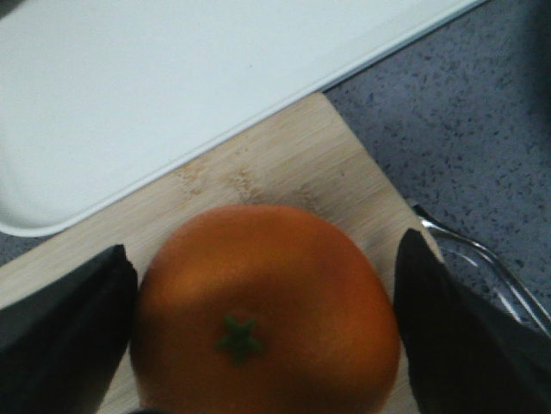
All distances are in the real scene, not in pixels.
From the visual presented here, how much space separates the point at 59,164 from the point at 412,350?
16.6 centimetres

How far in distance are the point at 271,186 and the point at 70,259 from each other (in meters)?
0.08

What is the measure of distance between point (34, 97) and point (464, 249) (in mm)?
206

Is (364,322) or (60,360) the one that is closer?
(60,360)

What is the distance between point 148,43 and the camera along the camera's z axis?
212 millimetres

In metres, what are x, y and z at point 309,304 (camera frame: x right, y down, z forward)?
(0.008, 0.027, 0.098)

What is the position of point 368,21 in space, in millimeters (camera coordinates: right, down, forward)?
(45, -81, 206)

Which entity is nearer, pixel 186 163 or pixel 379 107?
pixel 186 163

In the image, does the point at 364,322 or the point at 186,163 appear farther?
the point at 186,163

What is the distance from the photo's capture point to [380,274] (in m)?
0.15

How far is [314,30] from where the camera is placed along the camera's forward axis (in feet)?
0.68

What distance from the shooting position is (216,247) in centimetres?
10.6

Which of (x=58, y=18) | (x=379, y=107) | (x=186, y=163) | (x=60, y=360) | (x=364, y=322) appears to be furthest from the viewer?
(x=58, y=18)

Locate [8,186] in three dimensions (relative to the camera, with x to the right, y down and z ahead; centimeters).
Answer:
(-11.9, -0.1, 18.9)

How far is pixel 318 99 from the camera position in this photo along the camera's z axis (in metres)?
0.18

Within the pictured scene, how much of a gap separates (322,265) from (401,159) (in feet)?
0.32

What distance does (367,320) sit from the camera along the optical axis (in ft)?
0.33

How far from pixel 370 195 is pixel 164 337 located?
0.10 metres

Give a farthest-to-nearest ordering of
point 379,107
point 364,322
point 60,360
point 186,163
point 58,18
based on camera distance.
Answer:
point 58,18, point 379,107, point 186,163, point 364,322, point 60,360

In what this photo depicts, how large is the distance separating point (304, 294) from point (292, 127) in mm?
93

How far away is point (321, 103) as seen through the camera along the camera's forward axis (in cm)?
17.9

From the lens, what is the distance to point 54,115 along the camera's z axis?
7.94 inches

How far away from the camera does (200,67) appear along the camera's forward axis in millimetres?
205
